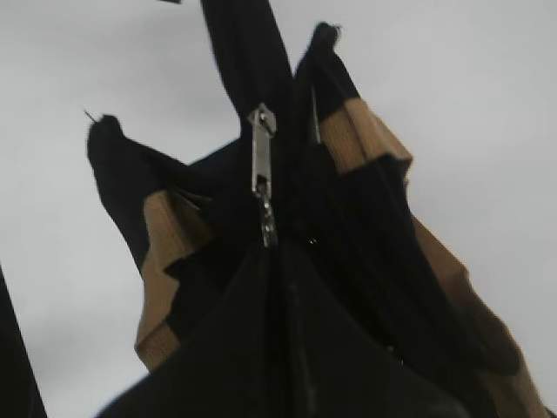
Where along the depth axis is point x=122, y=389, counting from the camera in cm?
approximately 30.6 cm
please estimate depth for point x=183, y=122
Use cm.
approximately 35.3 cm
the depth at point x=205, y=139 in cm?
approximately 35.1 cm
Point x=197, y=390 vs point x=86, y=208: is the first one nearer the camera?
yep
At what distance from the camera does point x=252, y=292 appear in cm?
approximately 9.2 cm
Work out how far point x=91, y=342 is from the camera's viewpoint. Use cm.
approximately 31.1 cm
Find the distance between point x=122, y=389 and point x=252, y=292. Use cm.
approximately 26.7 cm
